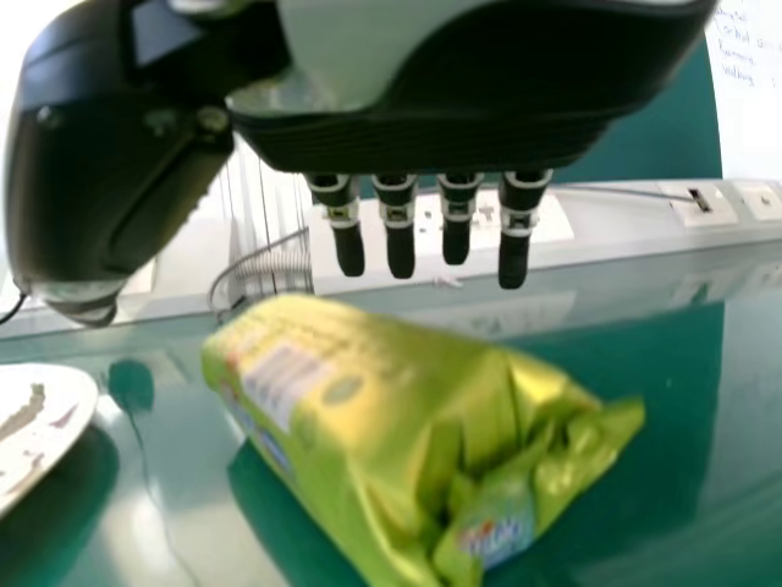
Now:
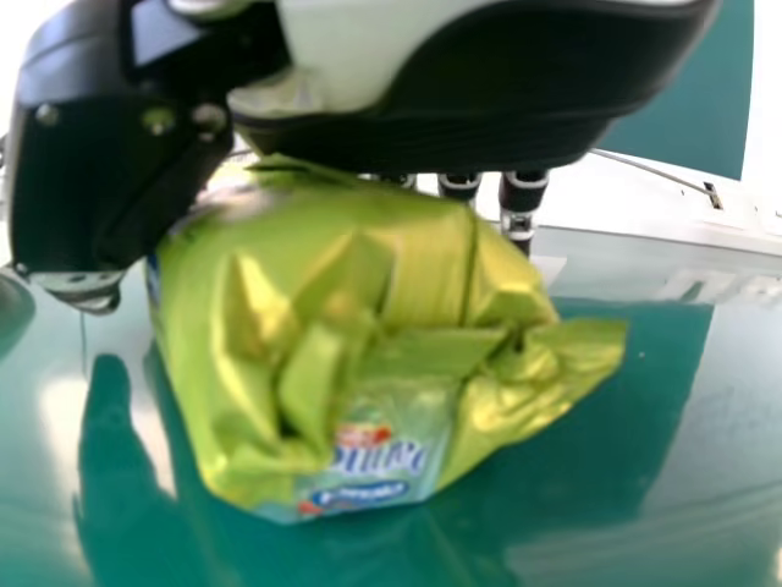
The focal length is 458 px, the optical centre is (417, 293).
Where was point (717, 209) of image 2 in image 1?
[707, 212]
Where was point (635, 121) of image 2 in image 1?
[612, 147]
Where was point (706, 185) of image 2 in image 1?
[692, 192]
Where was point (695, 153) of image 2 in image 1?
[674, 163]
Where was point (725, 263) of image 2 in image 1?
[724, 262]
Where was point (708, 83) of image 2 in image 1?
[671, 94]
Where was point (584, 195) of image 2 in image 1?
[579, 229]
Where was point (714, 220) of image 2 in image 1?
[705, 223]
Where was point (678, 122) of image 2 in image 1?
[652, 138]
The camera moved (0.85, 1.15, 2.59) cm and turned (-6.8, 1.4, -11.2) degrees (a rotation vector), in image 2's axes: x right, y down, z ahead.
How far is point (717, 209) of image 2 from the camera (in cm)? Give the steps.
Same point in image 1: (707, 212)
Lens distortion: too large to triangulate
Depth by eye: about 52.1 cm
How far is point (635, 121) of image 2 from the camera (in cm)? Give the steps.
Same point in image 1: (612, 147)
Lens distortion: too large to triangulate
Depth by eye: about 54.7 cm
